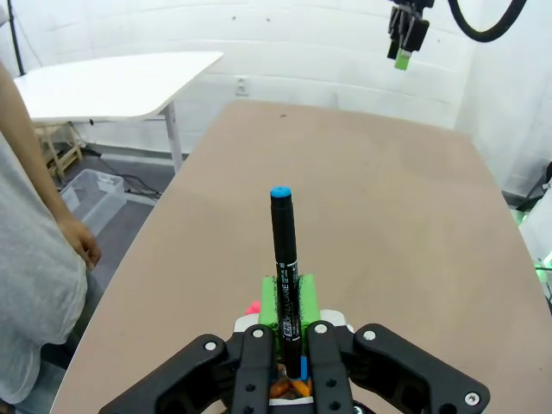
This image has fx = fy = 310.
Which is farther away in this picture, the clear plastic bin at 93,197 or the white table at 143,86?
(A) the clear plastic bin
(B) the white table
A
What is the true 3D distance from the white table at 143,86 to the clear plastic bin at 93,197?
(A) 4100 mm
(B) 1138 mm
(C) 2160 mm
B
